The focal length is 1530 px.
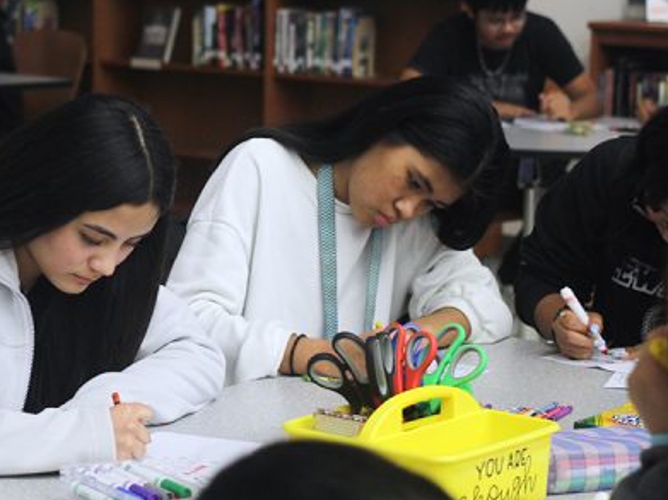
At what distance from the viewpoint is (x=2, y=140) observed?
1.95m

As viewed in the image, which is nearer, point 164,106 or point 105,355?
point 105,355

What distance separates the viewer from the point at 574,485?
5.60 feet

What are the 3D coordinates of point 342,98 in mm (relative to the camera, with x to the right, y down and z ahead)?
(39, -686, 6886)

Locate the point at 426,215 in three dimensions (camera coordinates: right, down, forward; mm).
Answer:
(158, -59, 2628)

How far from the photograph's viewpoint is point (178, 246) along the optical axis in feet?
8.23

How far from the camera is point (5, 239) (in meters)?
1.94

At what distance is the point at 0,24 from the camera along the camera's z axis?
6.34m

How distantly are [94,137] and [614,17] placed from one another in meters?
4.47

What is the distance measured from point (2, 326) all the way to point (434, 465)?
74 cm

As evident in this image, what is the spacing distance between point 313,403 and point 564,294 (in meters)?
0.48

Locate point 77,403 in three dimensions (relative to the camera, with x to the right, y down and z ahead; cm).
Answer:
(-32, 19, 192)

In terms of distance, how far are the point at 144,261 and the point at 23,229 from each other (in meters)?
0.22

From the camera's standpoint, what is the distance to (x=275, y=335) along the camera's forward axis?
2.24 metres

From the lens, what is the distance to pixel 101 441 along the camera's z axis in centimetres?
174

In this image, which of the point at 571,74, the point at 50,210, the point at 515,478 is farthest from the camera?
the point at 571,74

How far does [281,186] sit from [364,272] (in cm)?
22

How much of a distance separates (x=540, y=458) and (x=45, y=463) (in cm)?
55

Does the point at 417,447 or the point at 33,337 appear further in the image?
the point at 33,337

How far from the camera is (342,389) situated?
1829 millimetres

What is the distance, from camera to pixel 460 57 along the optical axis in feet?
18.2

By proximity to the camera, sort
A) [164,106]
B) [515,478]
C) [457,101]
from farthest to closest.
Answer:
[164,106]
[457,101]
[515,478]

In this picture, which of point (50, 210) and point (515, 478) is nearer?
point (515, 478)
